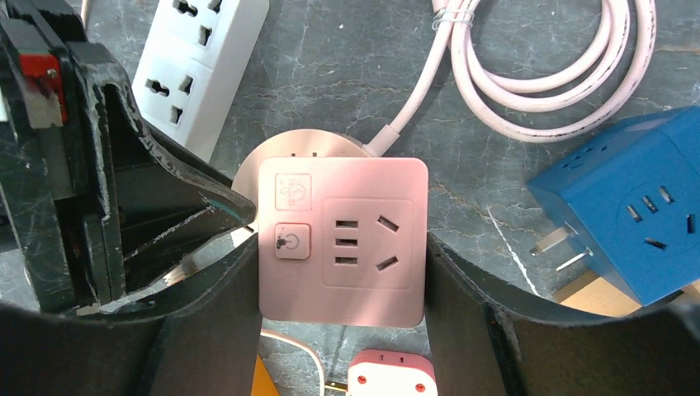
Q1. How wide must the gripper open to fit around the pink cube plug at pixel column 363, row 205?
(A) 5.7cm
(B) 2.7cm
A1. (A) 5.7cm

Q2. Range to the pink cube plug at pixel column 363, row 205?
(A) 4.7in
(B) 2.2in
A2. (A) 4.7in

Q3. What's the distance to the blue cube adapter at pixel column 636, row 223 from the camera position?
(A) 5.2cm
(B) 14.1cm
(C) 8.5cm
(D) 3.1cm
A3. (B) 14.1cm

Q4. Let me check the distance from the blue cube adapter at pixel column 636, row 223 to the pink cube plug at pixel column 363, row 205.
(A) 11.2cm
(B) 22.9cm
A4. (A) 11.2cm

